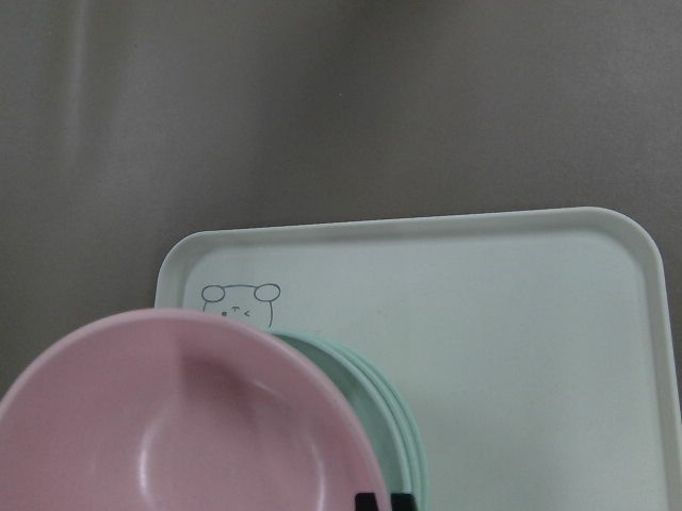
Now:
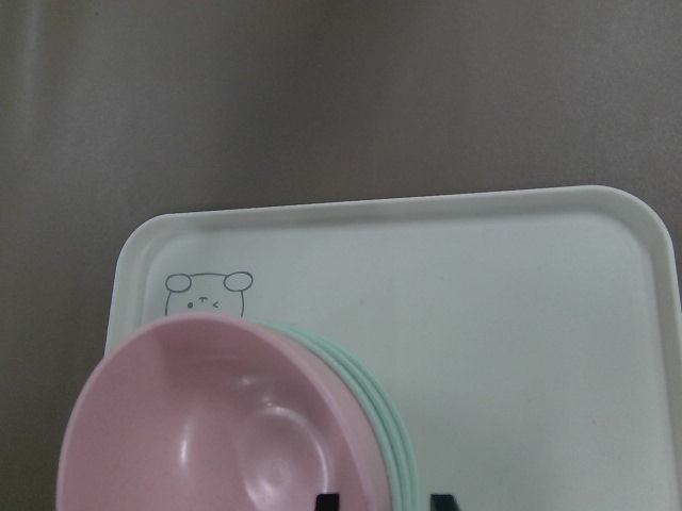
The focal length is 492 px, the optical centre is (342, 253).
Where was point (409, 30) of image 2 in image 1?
[422, 62]
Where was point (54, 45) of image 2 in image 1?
[99, 75]
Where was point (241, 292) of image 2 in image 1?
[269, 302]
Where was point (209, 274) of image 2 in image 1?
[241, 285]
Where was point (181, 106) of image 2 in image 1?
[215, 132]
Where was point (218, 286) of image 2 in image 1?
[249, 297]
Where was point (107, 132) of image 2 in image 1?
[147, 156]
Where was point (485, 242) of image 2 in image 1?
[491, 258]
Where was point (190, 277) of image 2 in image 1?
[223, 288]
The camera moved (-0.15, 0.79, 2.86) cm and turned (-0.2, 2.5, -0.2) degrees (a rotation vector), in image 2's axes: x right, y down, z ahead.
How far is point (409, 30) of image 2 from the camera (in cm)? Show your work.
Same point in image 1: (422, 62)
Lens distortion: small
Corrected for the turn = (422, 62) rotated by (0.2, -2.5, 0.2) degrees = (401, 61)
Disparity in y = 61 - 30 = 31 px
Pixels from centre = 61 - 253 = -192 px
Depth = (focal length * move down - pixels from centre * move ahead) / disparity = (492 * 0.79 - (-192) * 2.86) / 31 = (388.68 - (-549.12)) / 31 = 937.8 / 31 = 30.3 cm
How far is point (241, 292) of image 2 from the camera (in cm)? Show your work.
Same point in image 1: (269, 302)
Lens distortion: small
Corrected for the turn = (269, 302) rotated by (0.2, -2.5, 0.2) degrees = (247, 300)
Disparity in y = 300 - 292 = 8 px, too small to triangulate
Depth ≈ 29.4 cm
